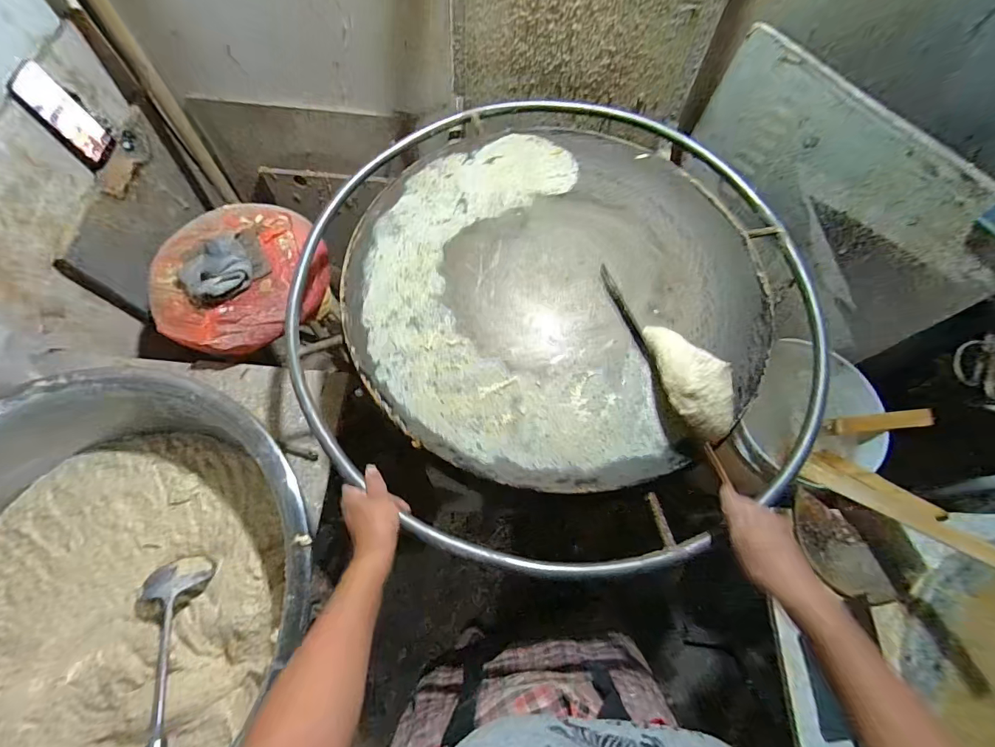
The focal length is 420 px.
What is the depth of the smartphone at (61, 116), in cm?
76.5
